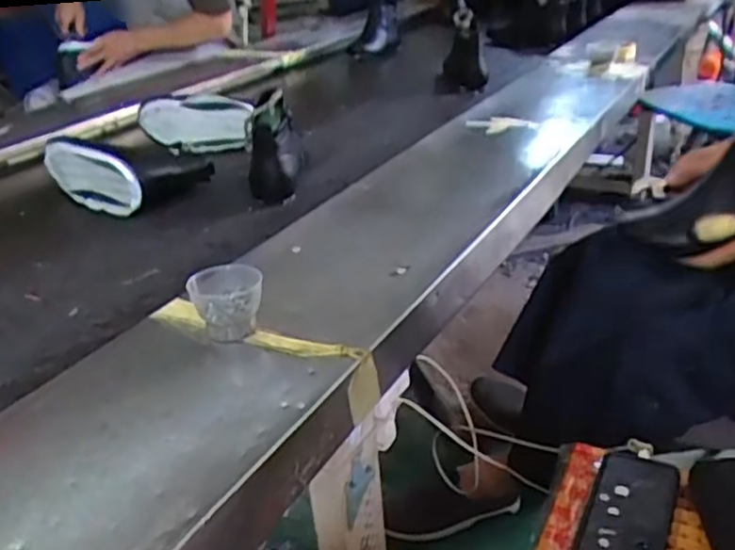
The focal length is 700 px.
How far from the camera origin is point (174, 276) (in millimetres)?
832

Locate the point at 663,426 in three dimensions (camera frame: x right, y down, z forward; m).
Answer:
(0.411, 0.210, 0.975)

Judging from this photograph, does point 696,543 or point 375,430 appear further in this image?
point 375,430

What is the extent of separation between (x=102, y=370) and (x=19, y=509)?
0.493ft

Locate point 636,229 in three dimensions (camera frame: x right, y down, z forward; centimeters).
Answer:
(41.4, -7.0, 108.1)

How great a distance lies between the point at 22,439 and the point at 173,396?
0.361ft

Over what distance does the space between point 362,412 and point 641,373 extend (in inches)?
22.26

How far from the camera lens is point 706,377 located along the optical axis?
0.937 metres

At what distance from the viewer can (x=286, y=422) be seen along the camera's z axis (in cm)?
51.7

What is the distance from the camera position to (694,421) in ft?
3.135

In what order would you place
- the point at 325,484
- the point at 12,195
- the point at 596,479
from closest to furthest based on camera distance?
the point at 596,479, the point at 325,484, the point at 12,195

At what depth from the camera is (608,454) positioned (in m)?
0.805

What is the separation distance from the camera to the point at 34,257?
36.32 inches

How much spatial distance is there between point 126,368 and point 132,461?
0.115 m

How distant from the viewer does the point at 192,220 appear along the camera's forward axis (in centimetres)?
98.5

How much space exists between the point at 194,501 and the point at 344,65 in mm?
1802

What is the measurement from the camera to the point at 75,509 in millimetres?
458

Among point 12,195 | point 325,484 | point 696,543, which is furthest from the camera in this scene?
point 12,195

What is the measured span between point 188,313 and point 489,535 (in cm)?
90.3

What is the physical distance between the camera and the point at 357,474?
0.895m

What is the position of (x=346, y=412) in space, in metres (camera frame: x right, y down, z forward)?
(-0.017, 0.109, 0.561)

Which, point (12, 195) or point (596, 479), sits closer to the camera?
point (596, 479)

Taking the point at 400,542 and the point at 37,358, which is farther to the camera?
the point at 400,542
